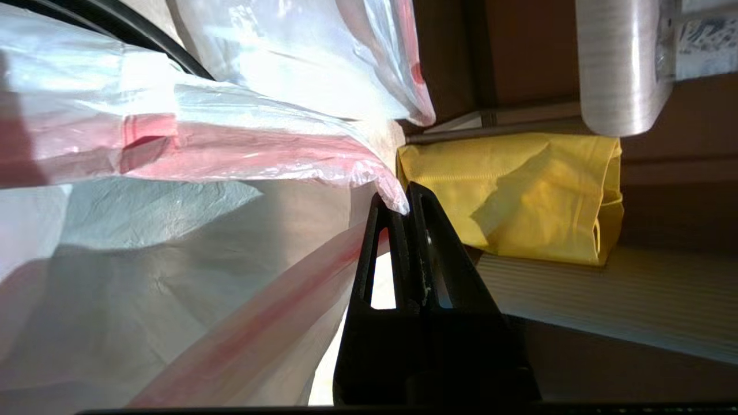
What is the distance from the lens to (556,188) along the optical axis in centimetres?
57.0

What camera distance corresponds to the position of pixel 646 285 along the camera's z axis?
57.8 cm

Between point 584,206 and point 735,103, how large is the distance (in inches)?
12.58

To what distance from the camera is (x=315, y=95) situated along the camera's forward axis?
0.501 m

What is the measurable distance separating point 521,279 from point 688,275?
0.247 metres

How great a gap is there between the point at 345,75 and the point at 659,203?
643mm

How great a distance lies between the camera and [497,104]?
911 millimetres

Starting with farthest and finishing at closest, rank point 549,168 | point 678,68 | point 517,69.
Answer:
point 517,69
point 549,168
point 678,68

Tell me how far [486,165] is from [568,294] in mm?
269

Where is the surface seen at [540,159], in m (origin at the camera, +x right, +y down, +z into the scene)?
(0.265, -0.082, 0.573)

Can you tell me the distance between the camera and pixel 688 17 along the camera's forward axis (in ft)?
1.320

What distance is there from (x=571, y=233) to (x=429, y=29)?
0.508 m

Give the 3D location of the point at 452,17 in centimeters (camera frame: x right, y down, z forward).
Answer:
(19.2, -44.3, 84.3)

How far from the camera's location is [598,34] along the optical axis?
43.2 centimetres

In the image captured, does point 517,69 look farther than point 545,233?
Yes

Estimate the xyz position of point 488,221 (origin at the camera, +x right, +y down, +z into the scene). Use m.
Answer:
(0.220, 0.017, 0.686)

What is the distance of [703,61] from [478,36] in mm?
523

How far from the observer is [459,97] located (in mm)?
885

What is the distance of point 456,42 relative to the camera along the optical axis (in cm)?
86.1

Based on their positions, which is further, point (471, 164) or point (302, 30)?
point (471, 164)

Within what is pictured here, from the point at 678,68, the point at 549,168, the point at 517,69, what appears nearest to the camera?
the point at 678,68

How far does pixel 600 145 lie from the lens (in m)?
0.509

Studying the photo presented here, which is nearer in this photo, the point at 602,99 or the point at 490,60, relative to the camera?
the point at 602,99
